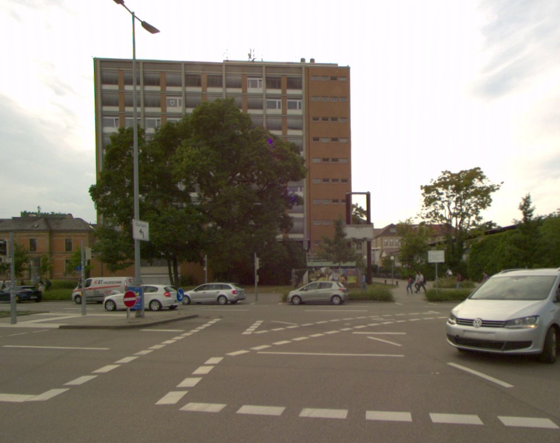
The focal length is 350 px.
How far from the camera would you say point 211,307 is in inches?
872

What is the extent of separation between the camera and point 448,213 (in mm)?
53477

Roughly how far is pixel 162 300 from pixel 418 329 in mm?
13440

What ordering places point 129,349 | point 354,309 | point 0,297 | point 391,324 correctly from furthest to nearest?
point 0,297
point 354,309
point 391,324
point 129,349

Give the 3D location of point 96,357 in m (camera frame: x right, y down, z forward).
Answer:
(-4.02, 3.04, 8.08)

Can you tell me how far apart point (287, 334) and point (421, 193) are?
4524 centimetres

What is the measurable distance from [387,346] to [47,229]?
271ft

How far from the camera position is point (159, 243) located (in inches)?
1271

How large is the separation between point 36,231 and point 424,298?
77296 millimetres

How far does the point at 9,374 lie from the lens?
6841mm

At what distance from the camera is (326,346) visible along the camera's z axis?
8.29 m

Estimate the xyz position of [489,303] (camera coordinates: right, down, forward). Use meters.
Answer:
(4.36, 1.68, 6.71)

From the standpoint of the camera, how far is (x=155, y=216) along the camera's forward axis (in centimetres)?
3263

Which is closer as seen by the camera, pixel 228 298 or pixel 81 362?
pixel 81 362

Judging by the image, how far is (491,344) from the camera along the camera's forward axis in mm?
5317

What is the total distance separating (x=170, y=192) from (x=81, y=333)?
77.9ft

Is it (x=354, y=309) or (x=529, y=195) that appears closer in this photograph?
(x=354, y=309)

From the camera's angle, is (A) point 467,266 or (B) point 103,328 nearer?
(B) point 103,328

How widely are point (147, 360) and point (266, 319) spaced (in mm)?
7704

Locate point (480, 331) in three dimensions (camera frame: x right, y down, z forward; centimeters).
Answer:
(363, 195, 576)

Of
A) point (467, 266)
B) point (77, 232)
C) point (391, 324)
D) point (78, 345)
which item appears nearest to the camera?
point (78, 345)

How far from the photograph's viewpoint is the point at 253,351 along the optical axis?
801 cm

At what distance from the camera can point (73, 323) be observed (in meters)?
15.1
